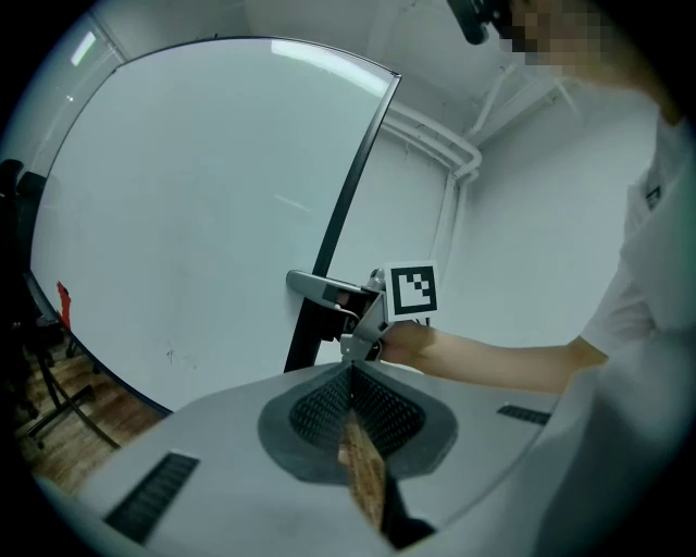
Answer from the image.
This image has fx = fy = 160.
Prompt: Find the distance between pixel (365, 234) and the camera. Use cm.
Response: 145.5 cm

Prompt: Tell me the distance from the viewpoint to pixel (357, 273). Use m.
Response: 1.446 m

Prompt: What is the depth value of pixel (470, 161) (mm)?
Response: 1245 mm

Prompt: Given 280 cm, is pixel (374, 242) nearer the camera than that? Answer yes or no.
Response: Yes

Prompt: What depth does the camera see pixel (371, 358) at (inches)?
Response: 8.0 in

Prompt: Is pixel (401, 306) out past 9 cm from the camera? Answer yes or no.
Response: Yes

